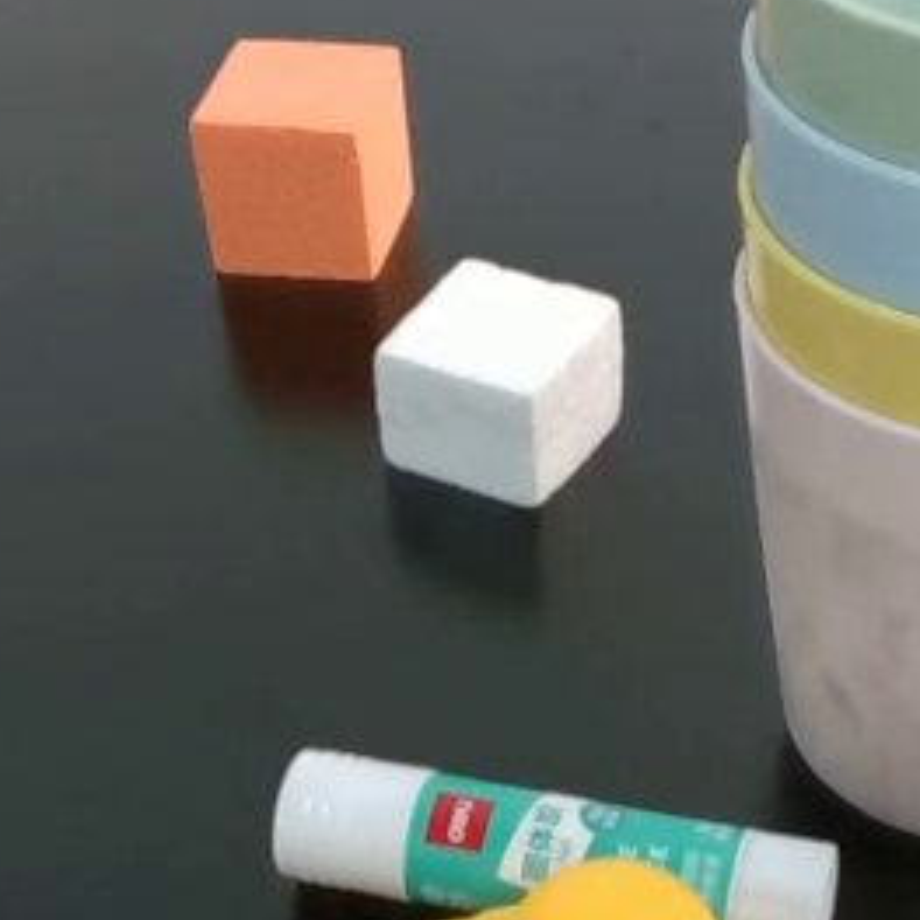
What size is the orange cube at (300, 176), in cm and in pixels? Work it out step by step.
Real span ≈ 4.8 cm
Endpoints: (300, 43), (300, 278)
Span in pixels = 278 - 43 = 235 px
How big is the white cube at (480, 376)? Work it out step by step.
Real span ≈ 4.9 cm
Endpoints: (379, 348), (618, 416)
Span in pixels = sqrt((618 - 379)^2 + (416 - 348)^2) = 248 px
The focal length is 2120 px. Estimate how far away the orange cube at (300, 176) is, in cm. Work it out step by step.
Distance = focal length * real span / span in pixels = 2120 * 4.8 / 235 = 43.3 cm
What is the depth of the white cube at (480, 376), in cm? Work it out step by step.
Distance = focal length * real span / span in pixels = 2120 * 4.9 / 248 = 41.9 cm
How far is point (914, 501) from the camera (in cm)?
26.6
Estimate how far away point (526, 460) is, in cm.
39.0
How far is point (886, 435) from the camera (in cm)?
25.9
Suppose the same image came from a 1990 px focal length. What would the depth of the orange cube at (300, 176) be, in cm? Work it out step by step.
Distance = focal length * real span / span in pixels = 1990 * 4.8 / 235 = 40.6 cm
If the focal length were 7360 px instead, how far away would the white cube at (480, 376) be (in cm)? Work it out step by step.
Distance = focal length * real span / span in pixels = 7360 * 4.9 / 248 = 145.4 cm
